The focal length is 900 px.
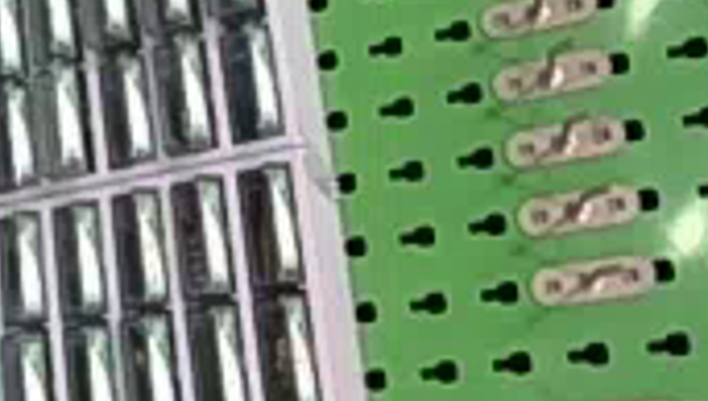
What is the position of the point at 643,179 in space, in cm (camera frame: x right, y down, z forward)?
(19.3, -1.3, 67.2)

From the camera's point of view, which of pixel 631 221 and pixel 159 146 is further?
pixel 631 221

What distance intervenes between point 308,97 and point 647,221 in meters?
0.246

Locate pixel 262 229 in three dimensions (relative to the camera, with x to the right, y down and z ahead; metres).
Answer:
(-0.056, 0.017, 0.539)

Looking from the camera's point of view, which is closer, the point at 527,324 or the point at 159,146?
the point at 159,146

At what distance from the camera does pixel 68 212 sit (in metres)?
0.557

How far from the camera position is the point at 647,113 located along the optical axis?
0.679 metres

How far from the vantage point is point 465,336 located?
2.182 ft

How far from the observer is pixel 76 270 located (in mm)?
546

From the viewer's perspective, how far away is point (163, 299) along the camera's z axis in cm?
53.5

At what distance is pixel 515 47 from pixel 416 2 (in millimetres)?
82

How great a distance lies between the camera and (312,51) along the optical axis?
2.305ft

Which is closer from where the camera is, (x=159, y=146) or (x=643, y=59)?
(x=159, y=146)

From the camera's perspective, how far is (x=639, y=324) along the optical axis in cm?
65.4

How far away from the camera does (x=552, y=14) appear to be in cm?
70.1

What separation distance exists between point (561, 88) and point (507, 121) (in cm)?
4.3

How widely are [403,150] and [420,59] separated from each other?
7.1 centimetres

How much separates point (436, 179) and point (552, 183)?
7.9 cm

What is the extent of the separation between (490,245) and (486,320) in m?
0.054

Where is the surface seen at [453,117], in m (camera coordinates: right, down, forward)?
(0.069, -0.060, 0.696)

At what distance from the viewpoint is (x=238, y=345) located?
0.527 metres
